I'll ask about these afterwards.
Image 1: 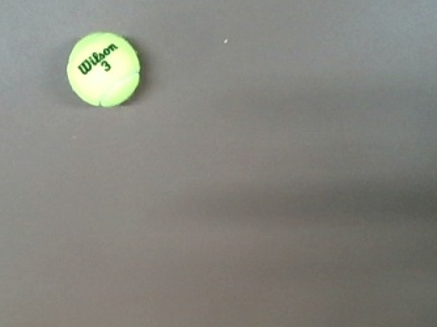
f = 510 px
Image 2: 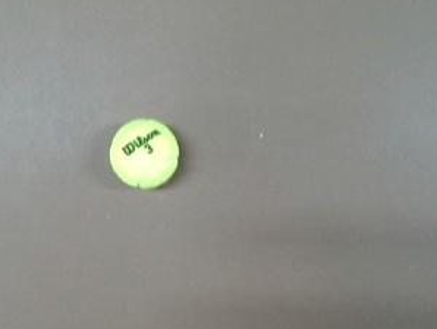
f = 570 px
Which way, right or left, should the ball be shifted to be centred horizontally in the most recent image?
right

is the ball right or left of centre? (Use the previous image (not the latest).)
left

